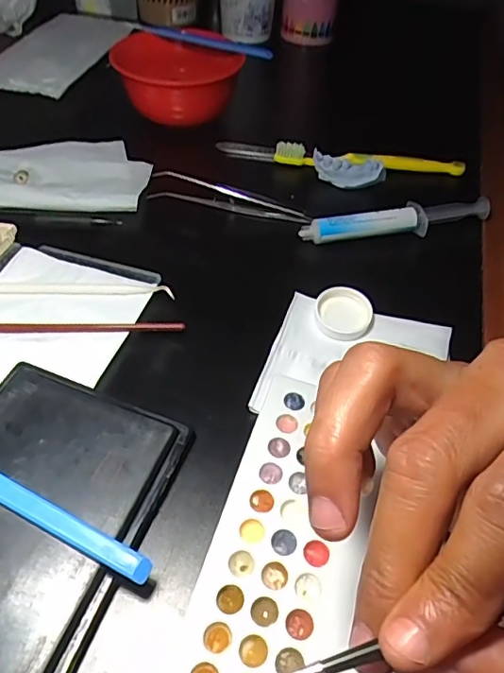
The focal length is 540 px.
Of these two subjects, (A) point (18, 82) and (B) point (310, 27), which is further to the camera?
(B) point (310, 27)

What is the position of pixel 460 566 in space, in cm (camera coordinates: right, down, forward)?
(4.8, 5.3, 12.5)

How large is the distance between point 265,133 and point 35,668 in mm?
569

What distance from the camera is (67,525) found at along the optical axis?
8.39 inches

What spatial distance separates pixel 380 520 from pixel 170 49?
1.548 feet

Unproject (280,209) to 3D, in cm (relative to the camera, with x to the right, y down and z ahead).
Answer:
(2.0, -9.0, 38.1)

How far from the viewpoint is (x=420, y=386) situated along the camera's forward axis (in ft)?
0.52

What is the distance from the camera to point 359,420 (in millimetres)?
144

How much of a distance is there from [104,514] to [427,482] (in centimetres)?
14.0

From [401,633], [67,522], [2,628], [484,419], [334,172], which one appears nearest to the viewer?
[401,633]

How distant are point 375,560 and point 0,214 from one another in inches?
12.88

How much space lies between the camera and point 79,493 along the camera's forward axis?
0.23 meters

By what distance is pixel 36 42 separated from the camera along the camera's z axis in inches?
22.06

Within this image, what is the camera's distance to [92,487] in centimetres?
22.9

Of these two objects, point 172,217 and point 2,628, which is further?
point 172,217

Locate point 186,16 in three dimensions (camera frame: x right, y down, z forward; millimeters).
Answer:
(-78, -380, 637)

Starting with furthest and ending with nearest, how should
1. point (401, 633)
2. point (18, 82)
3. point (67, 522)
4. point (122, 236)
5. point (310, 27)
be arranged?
point (310, 27) > point (18, 82) > point (122, 236) > point (67, 522) > point (401, 633)

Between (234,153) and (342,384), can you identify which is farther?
(234,153)

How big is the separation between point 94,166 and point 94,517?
11.53 inches

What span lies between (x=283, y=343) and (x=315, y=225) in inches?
4.02

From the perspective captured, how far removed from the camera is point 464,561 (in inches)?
4.88

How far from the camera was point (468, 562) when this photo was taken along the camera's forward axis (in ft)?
0.41

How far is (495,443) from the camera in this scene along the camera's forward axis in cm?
14.4
